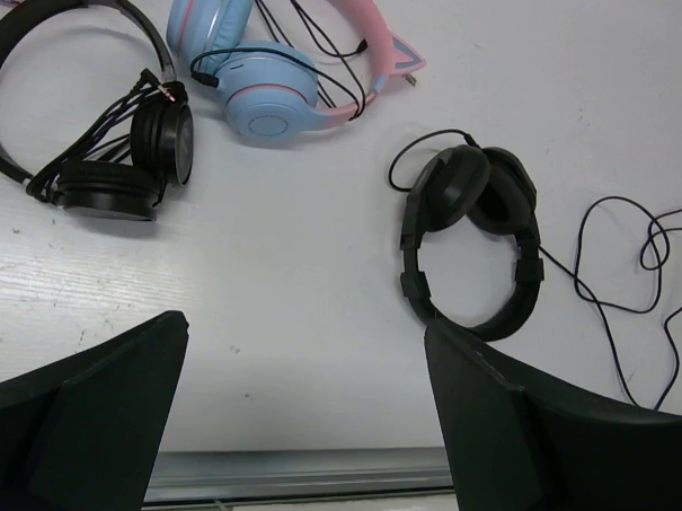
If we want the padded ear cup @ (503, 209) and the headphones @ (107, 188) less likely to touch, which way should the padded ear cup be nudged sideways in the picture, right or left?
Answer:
Right.
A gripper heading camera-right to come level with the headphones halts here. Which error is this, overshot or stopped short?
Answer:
Overshot.
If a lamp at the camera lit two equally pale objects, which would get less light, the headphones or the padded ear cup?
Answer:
The padded ear cup.
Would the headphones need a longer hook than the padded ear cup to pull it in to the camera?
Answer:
No.
